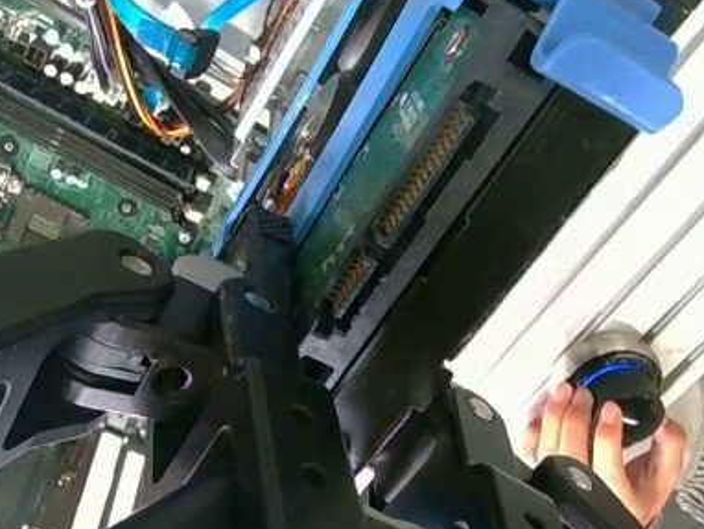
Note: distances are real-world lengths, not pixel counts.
1. Distance between point (x=629, y=34) and point (x=338, y=244) please
Tell me briefly.
The distance separating point (x=629, y=34) and point (x=338, y=244) is roughly 5.6 cm.
2. Which is closest to the camera between point (x=275, y=507) and point (x=629, y=34)? Use a full sentence.
In this photo, of point (x=275, y=507) and point (x=629, y=34), the one closer to the camera is point (x=275, y=507).
3. What depth does the camera see point (x=457, y=279) at? Tell me briefly.
Point (x=457, y=279) lies at roughly 12.7 cm from the camera.
